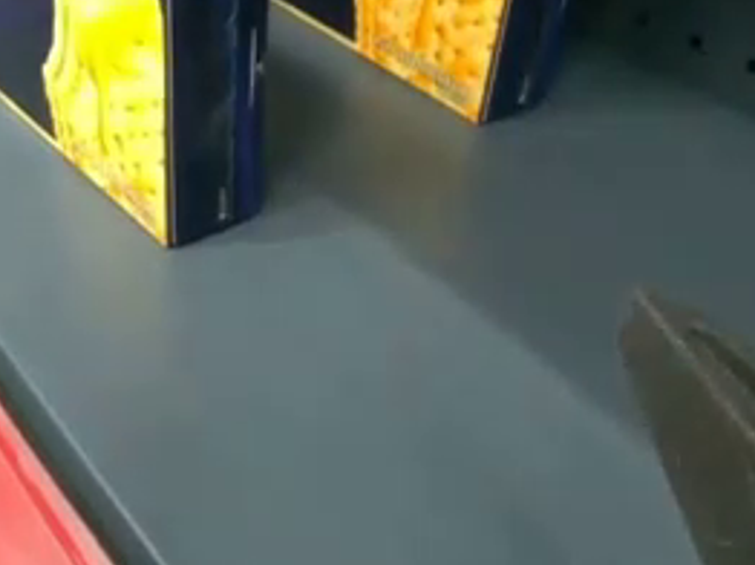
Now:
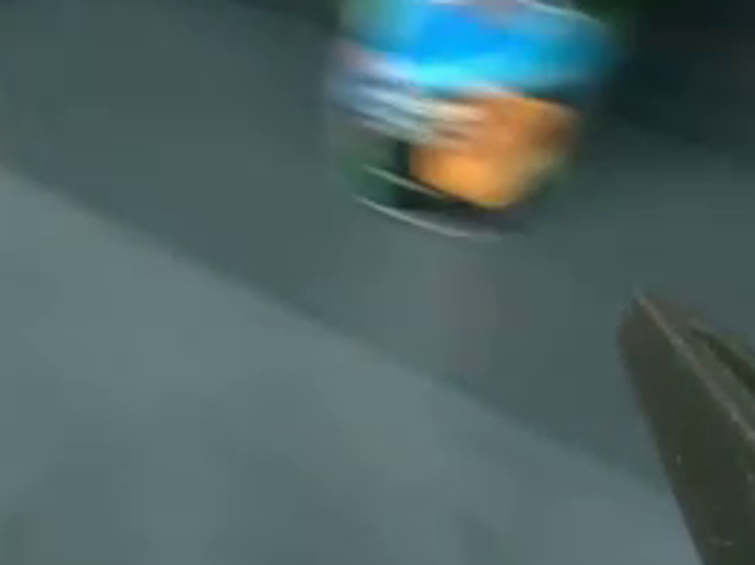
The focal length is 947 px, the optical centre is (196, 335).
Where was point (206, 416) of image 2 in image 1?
out of view
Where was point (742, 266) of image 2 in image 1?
out of view
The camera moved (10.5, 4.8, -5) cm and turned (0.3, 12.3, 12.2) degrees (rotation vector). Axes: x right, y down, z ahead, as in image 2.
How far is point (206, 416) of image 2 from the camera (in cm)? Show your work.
In image 1: out of view, so can't triangulate
Estimated depth ≈ 25.9 cm
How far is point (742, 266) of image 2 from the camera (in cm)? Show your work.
In image 1: out of view, so can't triangulate
Estimated depth ≈ 30.6 cm
